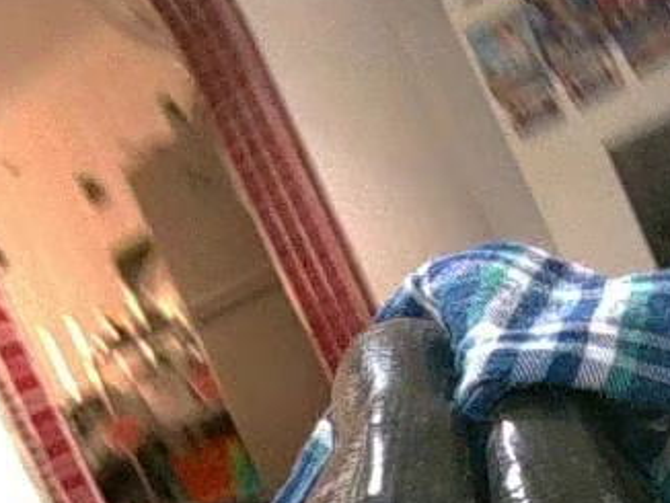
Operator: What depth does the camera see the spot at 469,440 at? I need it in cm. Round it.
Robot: About 7 centimetres.
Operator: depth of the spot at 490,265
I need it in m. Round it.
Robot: About 0.10 metres.
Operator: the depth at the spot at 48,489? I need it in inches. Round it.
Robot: About 43 inches.
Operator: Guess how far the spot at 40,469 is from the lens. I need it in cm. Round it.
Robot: About 111 centimetres.
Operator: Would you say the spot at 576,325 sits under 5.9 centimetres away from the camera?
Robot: No.
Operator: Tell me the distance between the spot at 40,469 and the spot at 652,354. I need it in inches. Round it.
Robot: About 45 inches.
